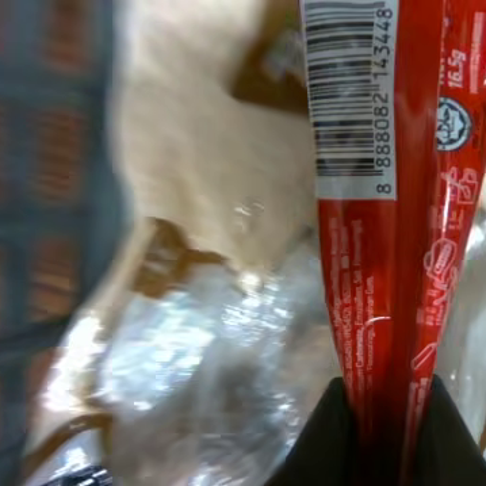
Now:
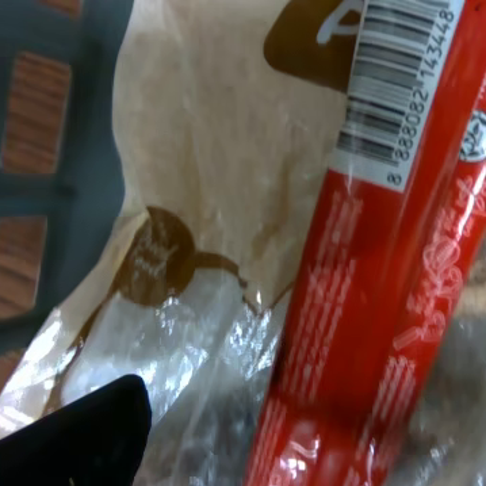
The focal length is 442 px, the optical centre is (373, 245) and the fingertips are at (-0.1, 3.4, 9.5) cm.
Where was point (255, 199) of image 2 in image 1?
[231, 204]
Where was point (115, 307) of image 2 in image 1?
[131, 304]
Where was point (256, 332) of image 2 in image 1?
[247, 311]
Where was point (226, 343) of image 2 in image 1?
[220, 323]
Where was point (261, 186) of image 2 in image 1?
[235, 192]
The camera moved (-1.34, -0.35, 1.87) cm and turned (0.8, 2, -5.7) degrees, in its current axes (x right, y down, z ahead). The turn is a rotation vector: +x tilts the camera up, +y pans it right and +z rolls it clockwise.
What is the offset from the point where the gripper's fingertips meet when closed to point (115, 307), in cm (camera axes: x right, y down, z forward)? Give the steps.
In image 1: (131, 304)
Lens distortion: small
With the camera's turn undone = (131, 304) rotated by (-0.8, -2, 5.7) degrees = (105, 286)
Disparity in y = 286 - 307 = -21 px
Pixels from centre = 286 - 245 = 41 px
Depth = (focal length × move down - pixels from centre × move ahead) / disparity = (442 × (-0.35) - 41 × 1.87) / (-21) = (-154.7 - 76.67) / (-21) = -231.37 / (-21) = 11.0 cm
Right of the camera = (x - centre x) × depth / focal length = (115 - 373) × 11.0 / 442 = -6.4 cm
Down from the camera = (y - centre y) × depth / focal length = (307 - 245) × 11.0 / 442 = 1.5 cm
From the fingertips = (right, down, depth) - fingertips = (-6.4, 1.5, 11.0) - (-0.1, 3.4, 9.5) = (-6.3, -1.9, 1.5) cm
Between the fingers? no
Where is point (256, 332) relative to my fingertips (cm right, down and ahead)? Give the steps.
In image 1: (247, 311)
Lens distortion: small
With the camera's turn undone = (247, 311) rotated by (-0.8, -2, 5.7) degrees = (224, 304)
Disparity in x = 224 - 256 = -32 px
Pixels from centre = 224 - 373 = -149 px
Depth = (focal length × move right - pixels from centre × move ahead) / disparity = (442 × (-1.34) - (-149) × 1.87) / (-32) = (-592.28 - (-278.63)) / (-32) = -313.65 / (-32) = 9.8 cm
Right of the camera = (x - centre x) × depth / focal length = (256 - 373) × 9.8 / 442 = -2.6 cm
Down from the camera = (y - centre y) × depth / focal length = (332 - 245) × 9.8 / 442 = 1.9 cm
From the fingertips = (right, down, depth) - fingertips = (-2.6, 1.9, 9.8) - (-0.1, 3.4, 9.5) = (-2.5, -1.5, 0.3) cm
Between the fingers? maybe
